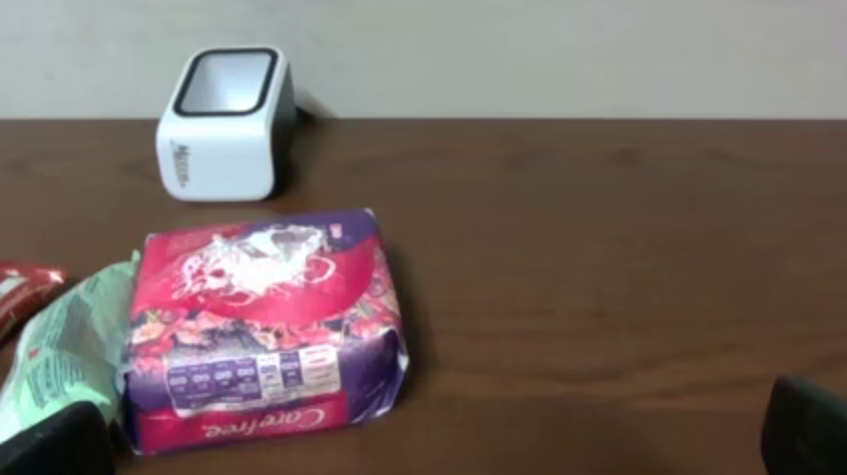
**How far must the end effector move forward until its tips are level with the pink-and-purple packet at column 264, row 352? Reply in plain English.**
The approach depth from the fingertips to the pink-and-purple packet at column 264, row 352 is about 6.2 inches.

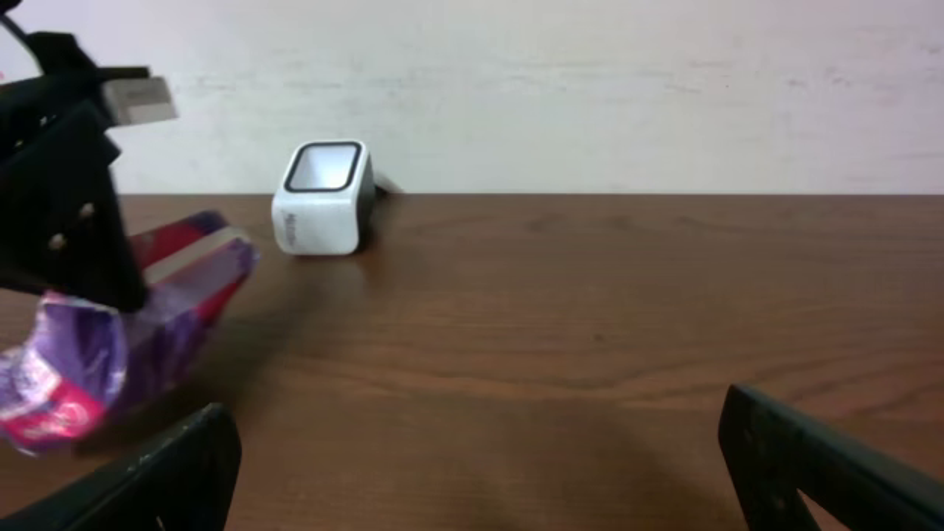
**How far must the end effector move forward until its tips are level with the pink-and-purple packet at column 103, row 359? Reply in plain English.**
The approach depth from the fingertips to the pink-and-purple packet at column 103, row 359 is about 5.0 inches.

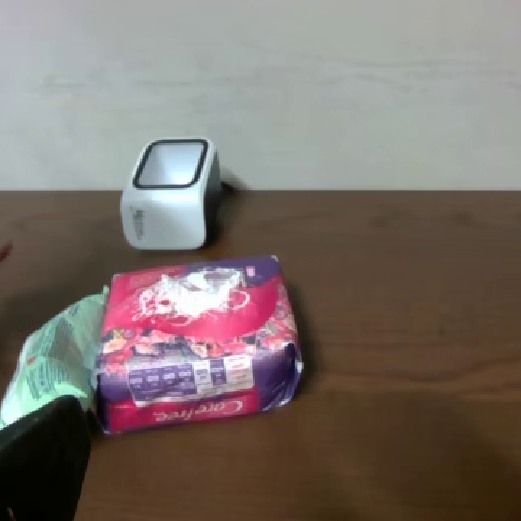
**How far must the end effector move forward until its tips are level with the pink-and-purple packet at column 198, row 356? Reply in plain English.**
The approach depth from the fingertips to the pink-and-purple packet at column 198, row 356 is about 6.3 inches.

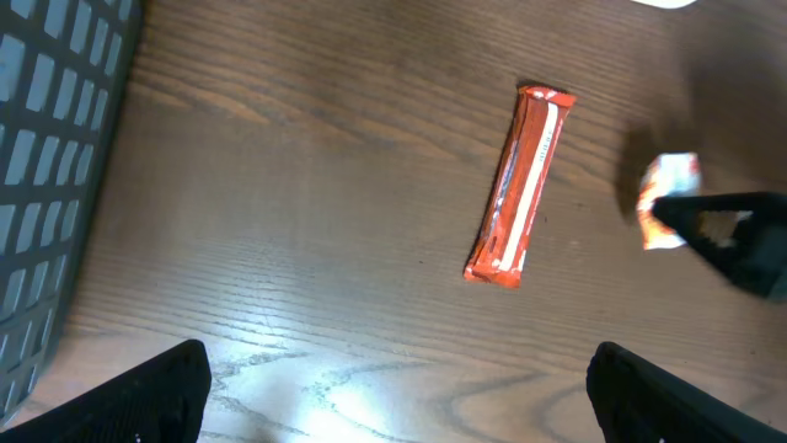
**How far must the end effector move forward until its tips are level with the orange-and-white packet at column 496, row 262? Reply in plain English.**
The approach depth from the fingertips to the orange-and-white packet at column 496, row 262 is about 9.0 inches.

